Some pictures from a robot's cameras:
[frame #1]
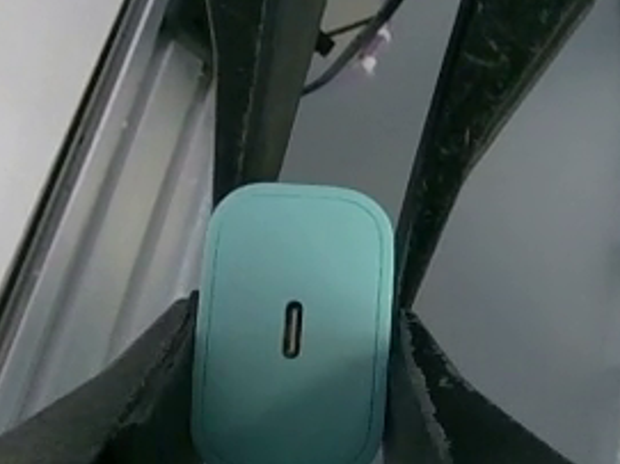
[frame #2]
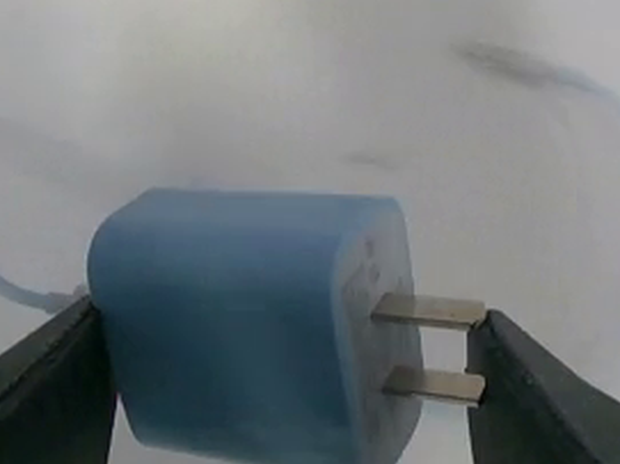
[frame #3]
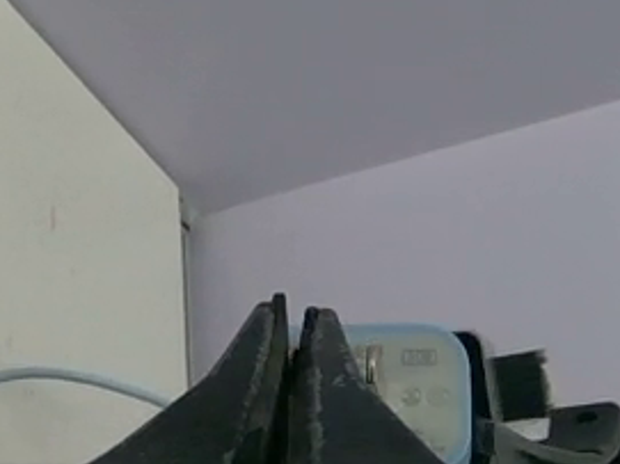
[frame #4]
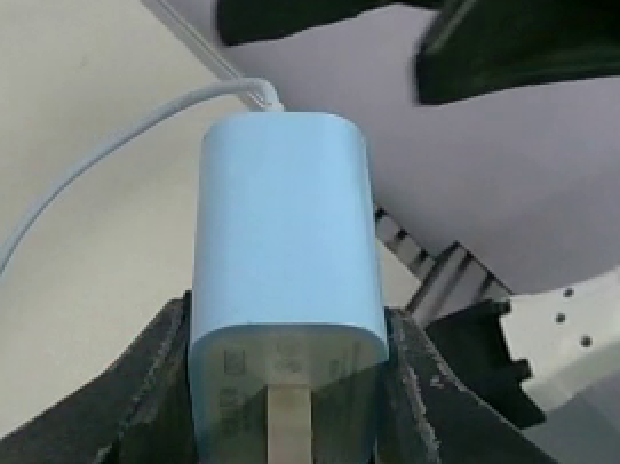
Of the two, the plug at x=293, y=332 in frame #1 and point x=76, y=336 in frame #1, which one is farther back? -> Point x=76, y=336 in frame #1 is deeper.
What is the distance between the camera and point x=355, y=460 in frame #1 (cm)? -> It's roughly 8 cm from the lens.
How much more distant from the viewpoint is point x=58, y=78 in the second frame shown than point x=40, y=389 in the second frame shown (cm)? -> Point x=58, y=78 in the second frame shown is farther by 13 cm.
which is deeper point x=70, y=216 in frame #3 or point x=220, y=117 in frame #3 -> The more distant is point x=220, y=117 in frame #3.
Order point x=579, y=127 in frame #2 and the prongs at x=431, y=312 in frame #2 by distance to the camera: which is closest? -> It's the prongs at x=431, y=312 in frame #2.
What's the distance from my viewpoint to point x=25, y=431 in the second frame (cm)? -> Its depth is about 10 cm.
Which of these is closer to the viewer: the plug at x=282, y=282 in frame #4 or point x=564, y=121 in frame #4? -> The plug at x=282, y=282 in frame #4 is in front.
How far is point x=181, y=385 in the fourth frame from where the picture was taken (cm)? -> I'd say 11 cm.
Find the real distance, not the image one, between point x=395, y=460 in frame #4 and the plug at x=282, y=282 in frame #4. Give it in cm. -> Just about 4 cm.
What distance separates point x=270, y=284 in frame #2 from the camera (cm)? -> The camera is 12 cm from point x=270, y=284 in frame #2.
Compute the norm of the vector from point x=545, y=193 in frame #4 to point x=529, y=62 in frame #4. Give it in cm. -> roughly 65 cm
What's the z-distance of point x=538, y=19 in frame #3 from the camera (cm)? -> The depth is 83 cm.
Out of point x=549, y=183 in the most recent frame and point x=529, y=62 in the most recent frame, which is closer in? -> Point x=529, y=62 in the most recent frame, it seems.
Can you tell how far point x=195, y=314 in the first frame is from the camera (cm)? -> Roughly 14 cm.
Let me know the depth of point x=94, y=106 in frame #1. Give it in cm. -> Estimated at 42 cm.
